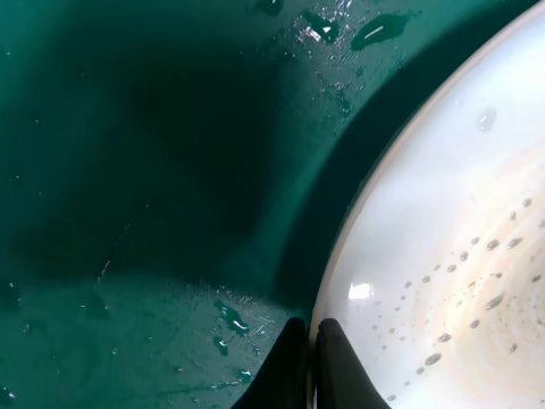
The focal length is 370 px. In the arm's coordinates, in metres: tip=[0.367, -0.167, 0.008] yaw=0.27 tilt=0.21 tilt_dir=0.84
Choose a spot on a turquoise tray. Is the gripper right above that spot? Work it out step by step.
Turquoise tray: pixel (117, 170)
Going straight down, the gripper lands at: (300, 306)
Offset right in the image ≈ -0.043 m
Offset up in the image ≈ 0.042 m
Image right, in the arm's axes = (cos(yaw), sin(yaw)) = (cos(0.27), sin(0.27)) = (0.964, 0.267)
Image up, in the arm's axes = (-sin(yaw), cos(yaw)) = (-0.267, 0.964)
Move = offset right × image right + offset up × image up = -0.043 × (0.964, 0.267) + 0.042 × (-0.267, 0.964) = (-0.053, 0.029) m
New position = tip + move = (0.367, -0.167) + (-0.053, 0.029) = (0.314, -0.138) m
Distance to move = √((-0.053)² + 0.029²) = 0.060 m
Lined up (within 0.02 m)? 0.060 ≥ 0.02, so no
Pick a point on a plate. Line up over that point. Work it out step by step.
Plate: pixel (514, 227)
Going straight down, the gripper lands at: (300, 306)
Offset right in the image ≈ 0.063 m
Offset up in the image ≈ 0.022 m
Image right, in the arm's axes = (cos(yaw), sin(yaw)) = (cos(0.27), sin(0.27)) = (0.964, 0.267)
Image up, in the arm's axes = (-sin(yaw), cos(yaw)) = (-0.267, 0.964)
Move = offset right × image right + offset up × image up = 0.063 × (0.964, 0.267) + 0.022 × (-0.267, 0.964) = (0.055, 0.038) m
New position = tip + move = (0.367, -0.167) + (0.055, 0.038) = (0.422, -0.129) m
Distance to move = √(0.055² + 0.038²) = 0.067 m
Lined up before moving (within 0.02 m)? 0.067 ≥ 0.02, so no
